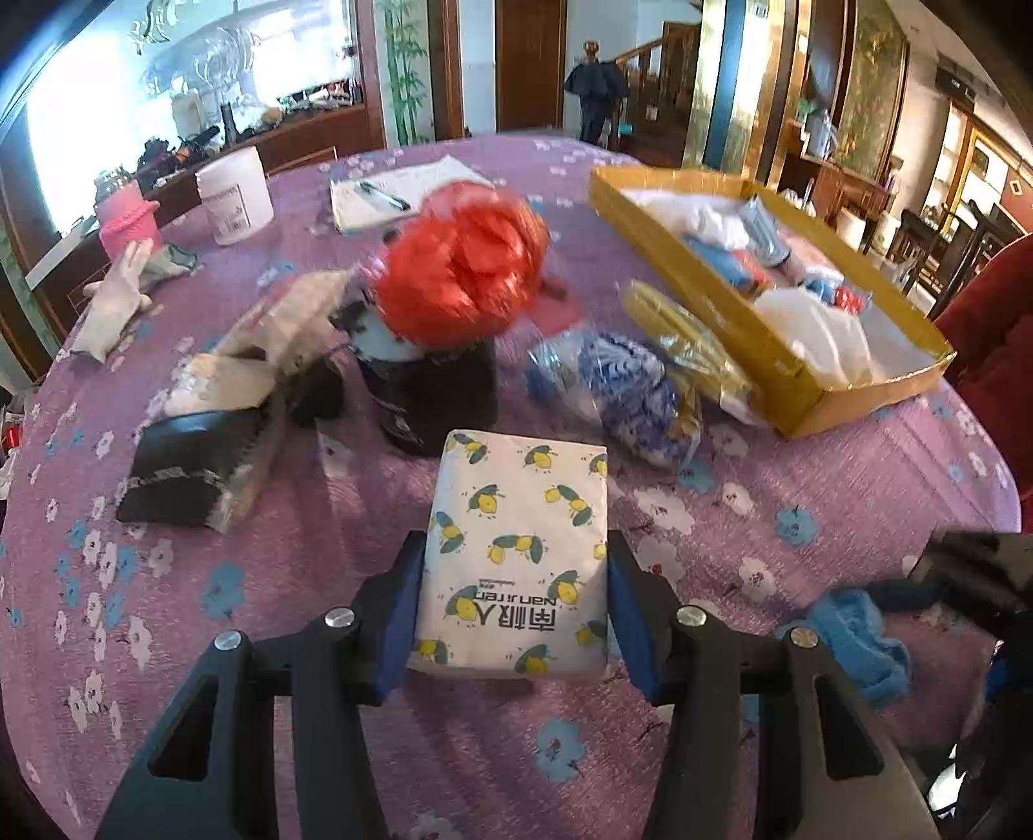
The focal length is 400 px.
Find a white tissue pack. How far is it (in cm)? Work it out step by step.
Position in the image: (517, 543)
Endpoints: (425, 549), (606, 569)
Span in the image = √((606 - 425)² + (569 - 549)²) = 182 px
Real span ≈ 5.0 cm
Distance from the camera = focal length · real span / span in the image = 400 · 5.0 / 182 = 11.0 cm
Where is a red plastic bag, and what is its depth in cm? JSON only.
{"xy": [465, 278], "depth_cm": 11.3}
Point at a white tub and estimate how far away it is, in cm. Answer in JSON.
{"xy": [233, 194], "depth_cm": 30.2}
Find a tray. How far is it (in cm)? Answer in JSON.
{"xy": [795, 388], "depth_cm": 15.7}
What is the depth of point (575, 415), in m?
0.174
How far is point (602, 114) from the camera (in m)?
2.239
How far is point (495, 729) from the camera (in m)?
0.104
